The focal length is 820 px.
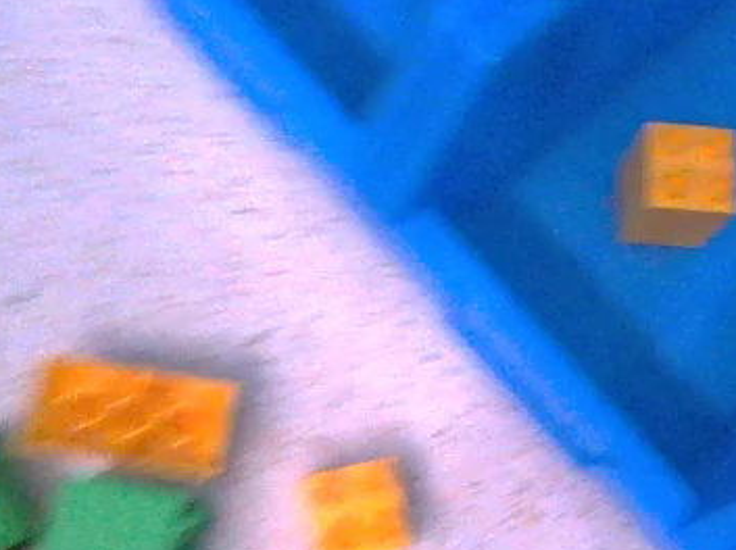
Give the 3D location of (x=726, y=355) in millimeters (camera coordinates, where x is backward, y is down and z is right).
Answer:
(-298, 30, 138)

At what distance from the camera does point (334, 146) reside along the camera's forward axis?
267 millimetres

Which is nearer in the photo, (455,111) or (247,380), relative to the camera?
(455,111)

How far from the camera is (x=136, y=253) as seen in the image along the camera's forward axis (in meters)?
0.317

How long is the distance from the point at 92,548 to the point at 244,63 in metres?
0.161

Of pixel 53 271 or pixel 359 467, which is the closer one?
pixel 359 467

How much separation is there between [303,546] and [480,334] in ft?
0.329

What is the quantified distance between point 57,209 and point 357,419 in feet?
0.445

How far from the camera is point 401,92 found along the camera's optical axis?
0.236 m

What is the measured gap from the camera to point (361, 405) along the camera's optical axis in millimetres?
299

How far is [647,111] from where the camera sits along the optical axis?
1.070 feet

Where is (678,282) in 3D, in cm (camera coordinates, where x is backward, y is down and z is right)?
(-30.7, 0.2, 12.1)

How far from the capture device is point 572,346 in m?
0.300

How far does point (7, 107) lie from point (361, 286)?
14.9 cm

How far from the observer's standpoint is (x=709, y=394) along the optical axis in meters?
0.294

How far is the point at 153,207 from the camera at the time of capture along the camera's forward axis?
322 millimetres

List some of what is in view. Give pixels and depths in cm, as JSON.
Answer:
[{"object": "orange brick", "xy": [680, 180], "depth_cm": 27.7}]

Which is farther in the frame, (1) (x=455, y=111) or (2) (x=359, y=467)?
(2) (x=359, y=467)
